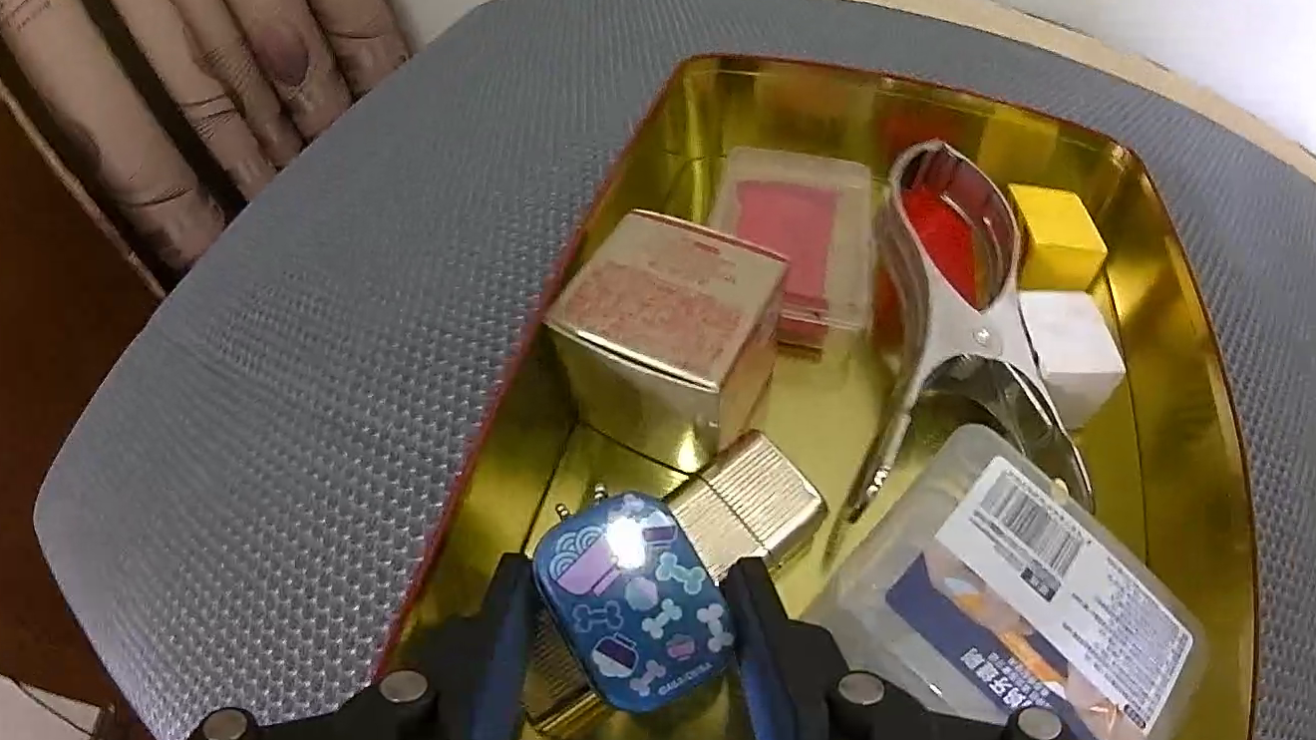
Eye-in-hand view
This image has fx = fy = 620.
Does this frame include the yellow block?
yes
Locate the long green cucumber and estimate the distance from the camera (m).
There isn't a long green cucumber in this view.
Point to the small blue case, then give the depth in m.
(634, 606), 0.105 m
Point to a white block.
(1072, 347)
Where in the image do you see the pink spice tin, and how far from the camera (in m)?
No pink spice tin in view, so I can't say.
